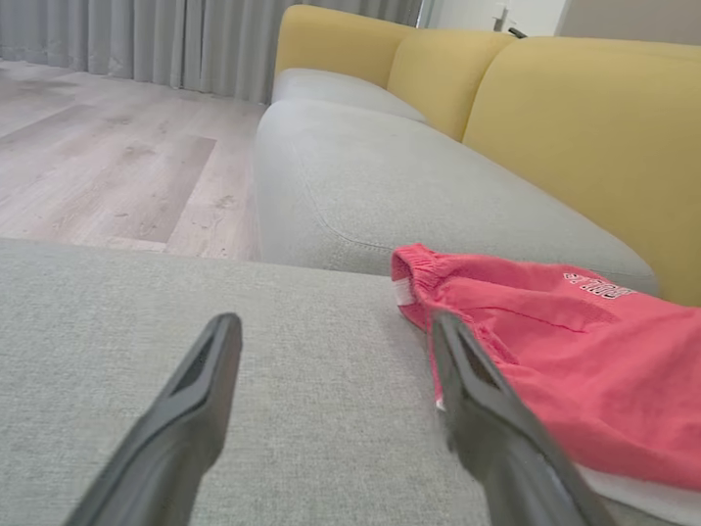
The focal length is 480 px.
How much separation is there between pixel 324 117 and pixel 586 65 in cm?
61.0

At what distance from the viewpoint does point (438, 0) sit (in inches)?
120.72

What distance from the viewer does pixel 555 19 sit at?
1773mm

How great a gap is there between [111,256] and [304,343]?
0.19 m

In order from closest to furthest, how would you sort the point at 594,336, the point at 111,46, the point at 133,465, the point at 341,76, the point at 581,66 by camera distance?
the point at 133,465 → the point at 594,336 → the point at 581,66 → the point at 341,76 → the point at 111,46

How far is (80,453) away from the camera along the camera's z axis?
188 millimetres

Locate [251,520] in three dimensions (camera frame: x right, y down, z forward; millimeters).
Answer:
(-38, 99, 176)

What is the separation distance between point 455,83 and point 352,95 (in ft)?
1.31

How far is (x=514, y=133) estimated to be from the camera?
133.8cm

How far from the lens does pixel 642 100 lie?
90.4 cm

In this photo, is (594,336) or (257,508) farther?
(594,336)

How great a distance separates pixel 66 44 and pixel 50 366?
372.4 centimetres

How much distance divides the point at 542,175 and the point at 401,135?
35.1 centimetres

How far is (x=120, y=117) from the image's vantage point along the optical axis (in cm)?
228.3

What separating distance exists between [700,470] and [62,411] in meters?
0.30

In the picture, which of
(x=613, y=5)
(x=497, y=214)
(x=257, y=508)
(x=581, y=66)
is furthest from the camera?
(x=613, y=5)

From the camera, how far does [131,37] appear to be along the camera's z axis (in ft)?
10.53

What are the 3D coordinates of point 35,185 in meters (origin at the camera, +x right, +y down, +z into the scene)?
(-0.908, -0.224, 1.346)

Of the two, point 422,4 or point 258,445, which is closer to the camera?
point 258,445

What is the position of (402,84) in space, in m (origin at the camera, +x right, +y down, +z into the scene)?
(0.254, -0.873, 2.404)

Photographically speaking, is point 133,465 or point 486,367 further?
point 486,367

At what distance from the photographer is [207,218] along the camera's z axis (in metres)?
1.39

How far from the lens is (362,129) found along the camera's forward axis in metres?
1.11
